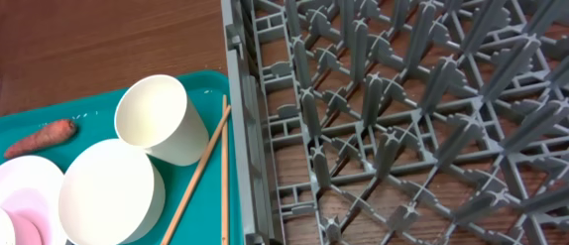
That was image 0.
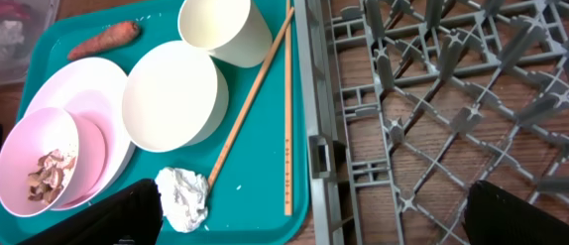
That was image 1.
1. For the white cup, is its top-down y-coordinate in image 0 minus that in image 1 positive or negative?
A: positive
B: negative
A
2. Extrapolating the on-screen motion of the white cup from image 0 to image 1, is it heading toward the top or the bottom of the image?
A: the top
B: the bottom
A
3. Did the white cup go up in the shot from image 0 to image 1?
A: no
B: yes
B
